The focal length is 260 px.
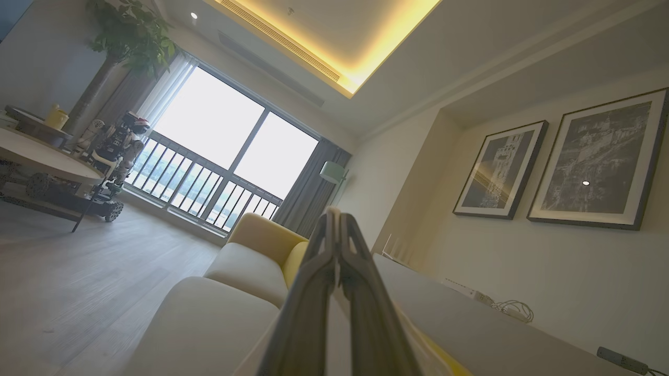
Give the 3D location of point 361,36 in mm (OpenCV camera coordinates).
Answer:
(251, -1559, 2433)

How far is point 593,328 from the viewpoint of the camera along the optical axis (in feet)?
2.678

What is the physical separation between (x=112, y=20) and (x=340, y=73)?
7.555 feet

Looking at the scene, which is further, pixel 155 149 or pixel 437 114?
pixel 155 149

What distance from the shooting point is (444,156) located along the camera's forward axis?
6.851 feet

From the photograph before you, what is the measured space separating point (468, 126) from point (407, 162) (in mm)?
591

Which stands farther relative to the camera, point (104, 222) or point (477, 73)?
point (104, 222)

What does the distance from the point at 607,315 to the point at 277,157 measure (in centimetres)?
366.3

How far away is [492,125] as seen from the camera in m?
1.844

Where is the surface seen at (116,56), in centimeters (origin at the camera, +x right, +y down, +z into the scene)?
(-217.9, -141.2, 242.5)

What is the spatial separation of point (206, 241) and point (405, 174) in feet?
8.907

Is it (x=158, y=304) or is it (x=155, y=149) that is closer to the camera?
(x=158, y=304)

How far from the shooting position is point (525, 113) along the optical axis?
1.622 m

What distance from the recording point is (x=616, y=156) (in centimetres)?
99.6

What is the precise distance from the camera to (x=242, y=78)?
3.470 m

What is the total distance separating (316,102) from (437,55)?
198.5 centimetres

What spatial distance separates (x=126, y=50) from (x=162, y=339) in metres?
2.980

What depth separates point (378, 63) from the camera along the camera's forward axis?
8.719ft

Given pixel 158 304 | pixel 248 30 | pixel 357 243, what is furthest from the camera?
pixel 248 30

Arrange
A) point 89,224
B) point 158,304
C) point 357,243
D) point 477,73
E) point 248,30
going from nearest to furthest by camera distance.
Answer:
point 357,243, point 158,304, point 477,73, point 89,224, point 248,30

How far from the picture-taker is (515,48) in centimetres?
154.5

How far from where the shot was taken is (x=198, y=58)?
331.9 cm

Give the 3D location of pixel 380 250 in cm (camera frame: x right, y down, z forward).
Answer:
(33.6, 39.2, 190.6)
